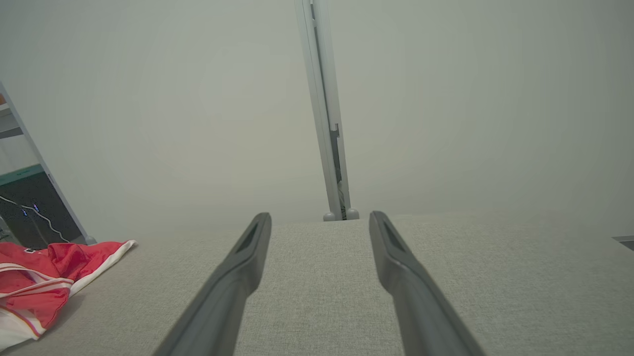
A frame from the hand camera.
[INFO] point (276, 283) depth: 30.4 cm
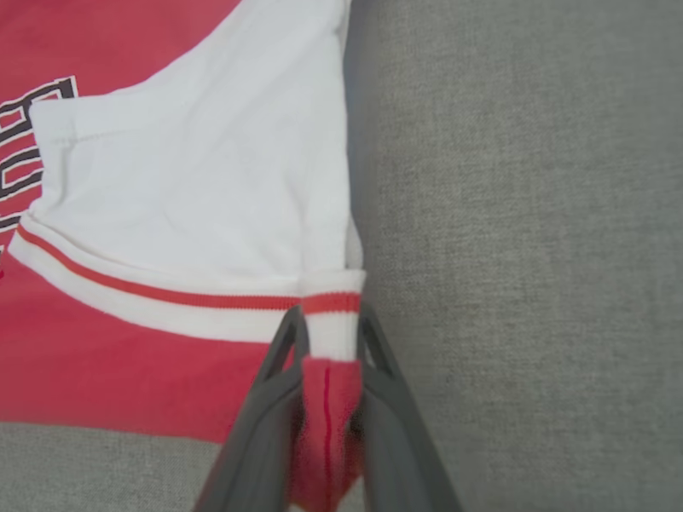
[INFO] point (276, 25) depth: 12.5 cm
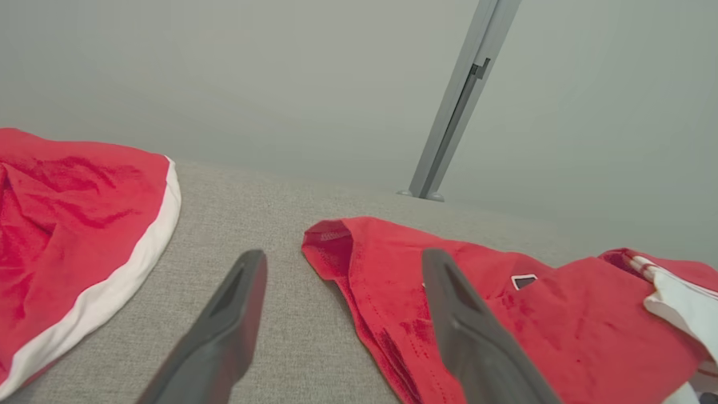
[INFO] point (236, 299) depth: 8.4 cm
